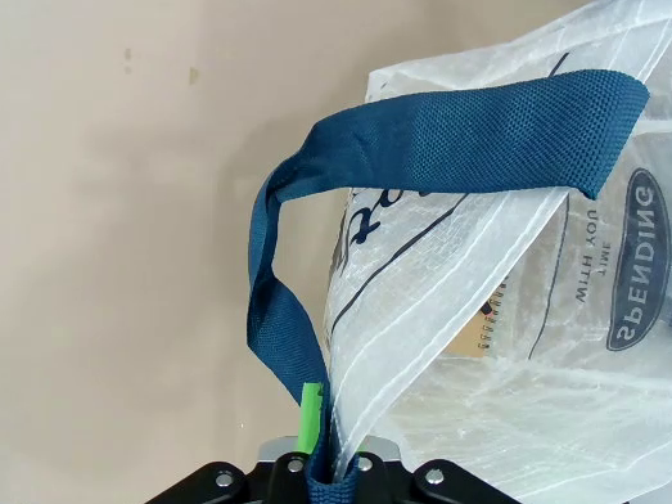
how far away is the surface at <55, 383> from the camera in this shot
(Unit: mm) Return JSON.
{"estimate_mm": 325}

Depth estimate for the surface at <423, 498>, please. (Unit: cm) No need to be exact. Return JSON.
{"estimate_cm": 9}

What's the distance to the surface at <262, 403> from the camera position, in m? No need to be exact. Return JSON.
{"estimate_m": 0.38}

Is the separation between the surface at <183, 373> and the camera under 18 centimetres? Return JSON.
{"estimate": false}

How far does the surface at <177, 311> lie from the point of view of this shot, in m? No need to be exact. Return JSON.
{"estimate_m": 0.35}

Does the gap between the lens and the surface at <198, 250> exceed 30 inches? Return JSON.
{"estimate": false}

